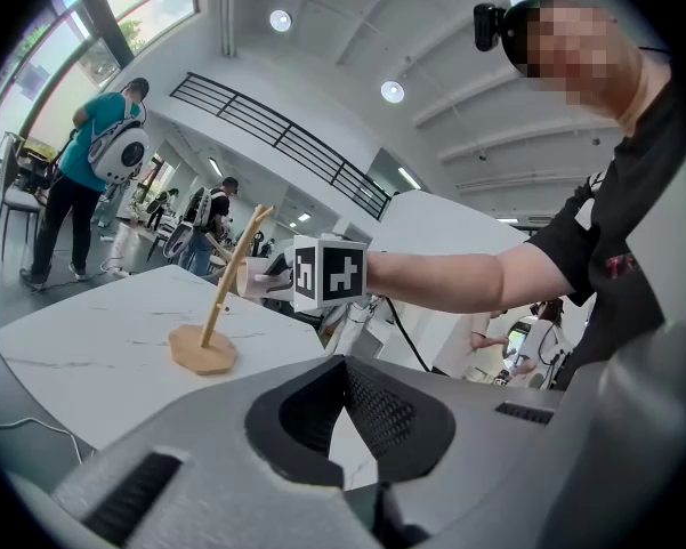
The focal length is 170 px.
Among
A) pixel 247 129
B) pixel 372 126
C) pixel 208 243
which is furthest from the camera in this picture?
pixel 372 126

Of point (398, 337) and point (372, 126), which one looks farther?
point (372, 126)

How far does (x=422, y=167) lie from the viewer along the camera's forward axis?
4265mm

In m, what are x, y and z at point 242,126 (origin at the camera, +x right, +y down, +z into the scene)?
(-2.113, -3.102, 2.613)

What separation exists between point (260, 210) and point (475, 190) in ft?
22.670

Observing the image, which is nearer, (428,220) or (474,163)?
(428,220)

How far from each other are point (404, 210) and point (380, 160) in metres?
1.747

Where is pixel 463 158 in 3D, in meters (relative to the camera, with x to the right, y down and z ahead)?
(3.561, -3.416, 3.849)

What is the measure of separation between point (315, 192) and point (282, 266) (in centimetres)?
370.3

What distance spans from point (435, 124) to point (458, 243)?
3.876m

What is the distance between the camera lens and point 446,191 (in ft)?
16.142

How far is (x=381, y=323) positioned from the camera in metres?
2.286

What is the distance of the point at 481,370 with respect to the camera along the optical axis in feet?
4.075

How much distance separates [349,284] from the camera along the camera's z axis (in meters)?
0.180

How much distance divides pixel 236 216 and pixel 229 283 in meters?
5.589

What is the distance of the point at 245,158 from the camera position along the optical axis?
9.454 ft

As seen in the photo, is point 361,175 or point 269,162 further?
point 361,175

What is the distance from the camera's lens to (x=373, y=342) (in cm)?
235.2

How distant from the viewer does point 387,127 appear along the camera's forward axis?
359.4 centimetres

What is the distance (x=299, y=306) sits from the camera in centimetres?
19.5

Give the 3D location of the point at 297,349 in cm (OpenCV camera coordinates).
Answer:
(-15.3, 25.4, 54.5)

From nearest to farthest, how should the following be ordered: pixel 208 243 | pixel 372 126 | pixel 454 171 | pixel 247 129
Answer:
pixel 208 243 < pixel 247 129 < pixel 372 126 < pixel 454 171

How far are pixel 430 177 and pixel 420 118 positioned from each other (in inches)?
68.97
